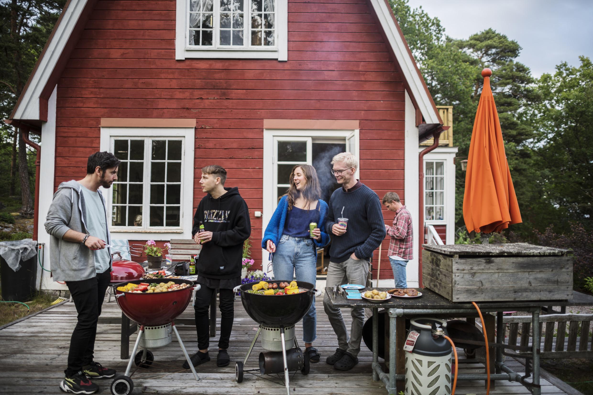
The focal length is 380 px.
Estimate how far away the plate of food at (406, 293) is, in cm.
318.8
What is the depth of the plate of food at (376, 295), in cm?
293.9
